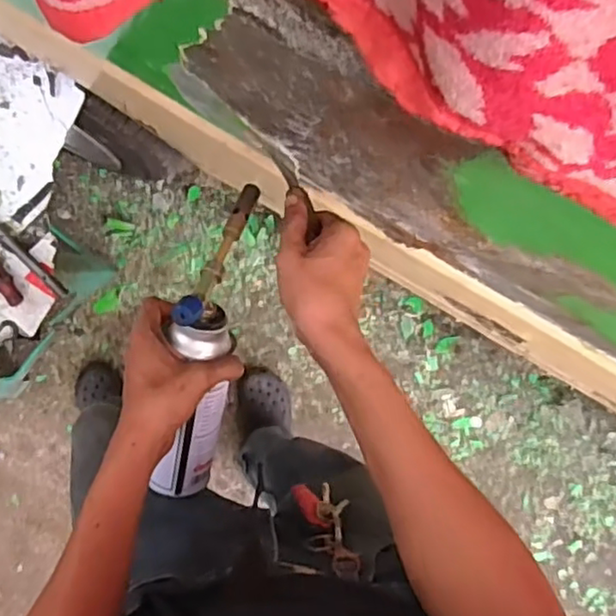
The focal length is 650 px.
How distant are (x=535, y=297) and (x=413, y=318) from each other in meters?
0.711

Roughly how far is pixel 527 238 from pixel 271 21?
0.256 meters

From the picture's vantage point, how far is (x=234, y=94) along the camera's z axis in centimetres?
53.0

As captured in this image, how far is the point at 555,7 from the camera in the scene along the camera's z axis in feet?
0.879

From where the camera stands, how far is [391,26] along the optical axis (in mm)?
337

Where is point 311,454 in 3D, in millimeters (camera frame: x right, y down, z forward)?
(-2, 195, 858)

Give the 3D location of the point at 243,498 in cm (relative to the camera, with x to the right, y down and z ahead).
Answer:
(-14.0, 39.6, 131.2)

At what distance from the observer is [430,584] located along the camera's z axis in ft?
1.399

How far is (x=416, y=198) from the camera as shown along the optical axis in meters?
0.563

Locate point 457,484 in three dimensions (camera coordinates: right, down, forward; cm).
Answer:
(9.5, 12.0, 45.0)

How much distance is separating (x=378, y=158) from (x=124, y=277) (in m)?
0.850

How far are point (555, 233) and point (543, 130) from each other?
6.93 inches

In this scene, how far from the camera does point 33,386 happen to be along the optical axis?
48.50 inches

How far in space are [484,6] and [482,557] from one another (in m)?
0.311

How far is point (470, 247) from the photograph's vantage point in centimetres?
61.2

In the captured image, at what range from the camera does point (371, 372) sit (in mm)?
473

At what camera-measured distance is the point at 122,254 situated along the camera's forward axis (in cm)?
125.3
